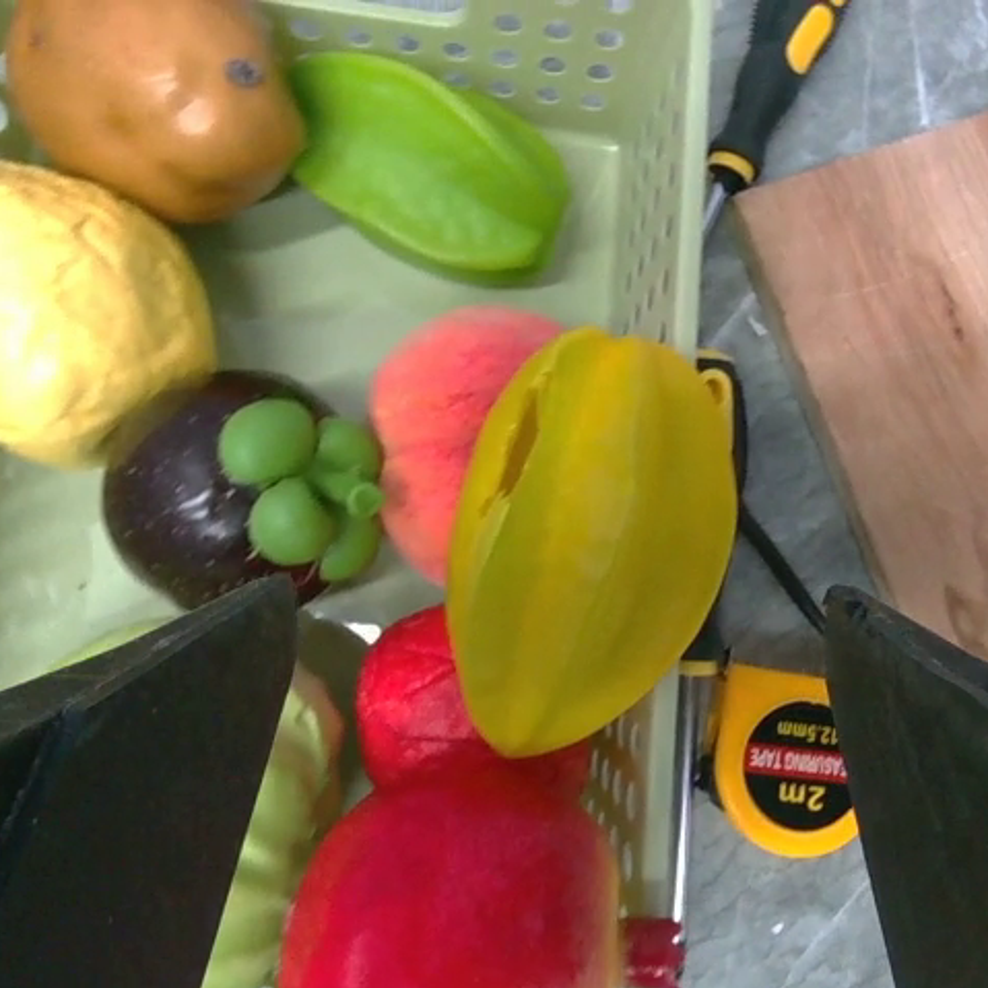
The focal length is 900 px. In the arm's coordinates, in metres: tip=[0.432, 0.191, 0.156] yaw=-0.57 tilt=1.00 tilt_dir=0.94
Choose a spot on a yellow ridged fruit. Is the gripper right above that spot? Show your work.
Yellow ridged fruit: at (593, 537)
Spot straight below the gripper: (544, 603)
Offset right in the image ≈ 0.009 m
Offset up in the image ≈ 0.013 m
Image right, in the arm's axes = (cos(yaw), sin(yaw)) = (cos(-0.57), sin(-0.57)) = (0.842, -0.540)
Image up, in the arm's axes = (-sin(yaw), cos(yaw)) = (0.540, 0.842)
Move = offset right · image right + offset up · image up = 0.009 · (0.842, -0.540) + 0.013 · (0.540, 0.842) = (0.015, 0.006) m
Goal = tip + move = (0.432, 0.191) + (0.015, 0.006) = (0.447, 0.197) m
Length of the move = √(0.015² + 0.006²) = 0.016 m
Lined up (within 0.02 m)? 0.016 < 0.02, so yes
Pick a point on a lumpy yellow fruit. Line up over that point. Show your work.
Lumpy yellow fruit: at (52, 320)
Spot straight below the gripper: (544, 603)
Offset right in the image ≈ -0.116 m
Offset up in the image ≈ 0.066 m
Image right, in the arm's axes = (cos(yaw), sin(yaw)) = (cos(-0.57), sin(-0.57)) = (0.842, -0.540)
Image up, in the arm's axes = (-sin(yaw), cos(yaw)) = (0.540, 0.842)
Move = offset right · image right + offset up · image up = -0.116 · (0.842, -0.540) + 0.066 · (0.540, 0.842) = (-0.062, 0.118) m
Goal = tip + move = (0.432, 0.191) + (-0.062, 0.118) = (0.370, 0.309) m
Length of the move = √((-0.062)² + 0.118²) = 0.133 m
Lined up before the move (within 0.02 m)? 0.133 ≥ 0.02, so no
